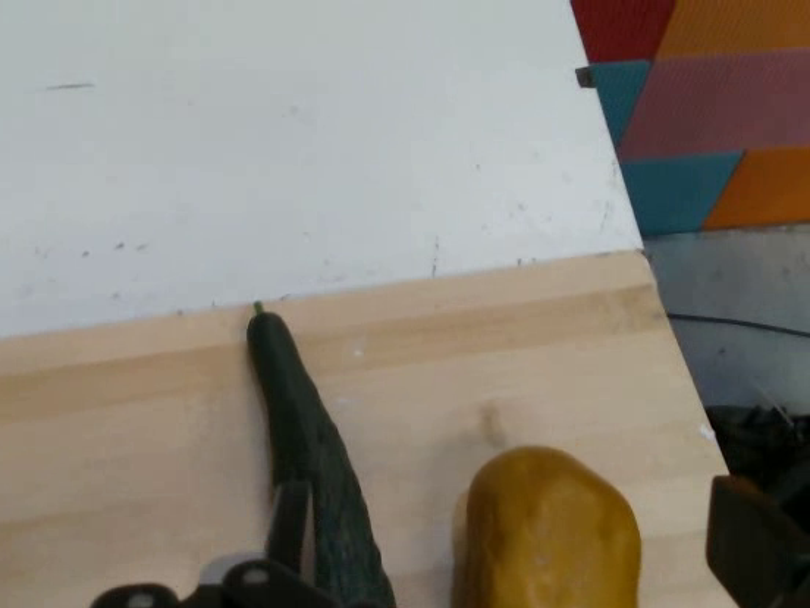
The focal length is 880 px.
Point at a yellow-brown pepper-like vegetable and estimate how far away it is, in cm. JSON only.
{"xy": [553, 536], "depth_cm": 31.0}
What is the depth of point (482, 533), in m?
0.33
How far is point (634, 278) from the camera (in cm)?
42.3
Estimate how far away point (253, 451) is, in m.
0.38
